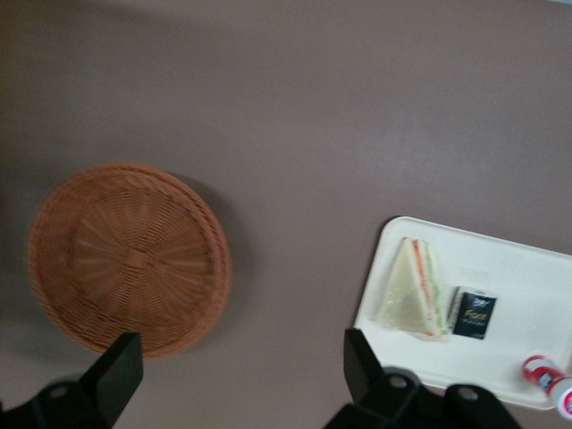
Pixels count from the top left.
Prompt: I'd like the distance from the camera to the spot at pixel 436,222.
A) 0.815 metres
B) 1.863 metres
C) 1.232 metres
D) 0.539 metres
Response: D)

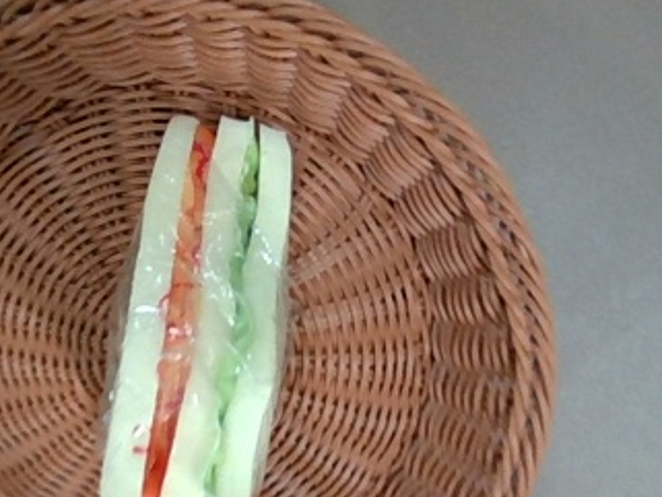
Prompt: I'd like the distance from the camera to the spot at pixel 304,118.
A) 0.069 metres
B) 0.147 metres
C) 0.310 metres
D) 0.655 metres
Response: C)

